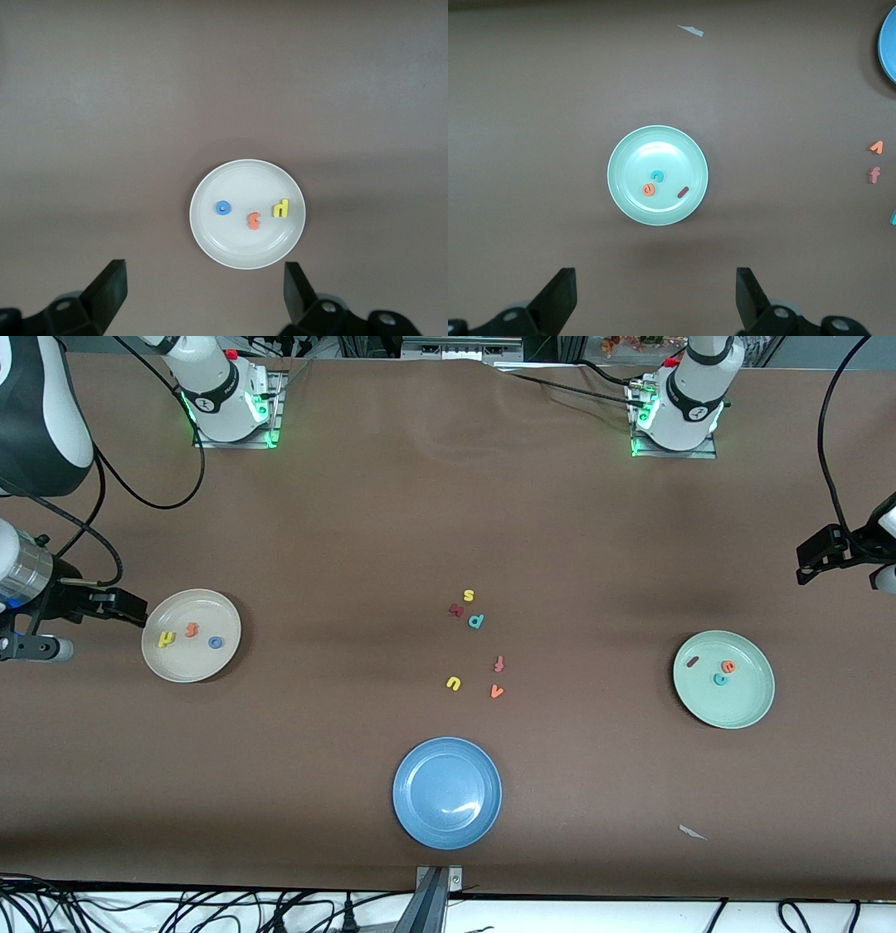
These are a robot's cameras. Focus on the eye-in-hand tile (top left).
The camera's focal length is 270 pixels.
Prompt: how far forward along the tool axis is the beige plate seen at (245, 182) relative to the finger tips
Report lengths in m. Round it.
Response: The beige plate seen at (245, 182): 0.31 metres.

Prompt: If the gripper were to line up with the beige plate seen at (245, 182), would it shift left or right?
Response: The beige plate seen at (245, 182)? right.

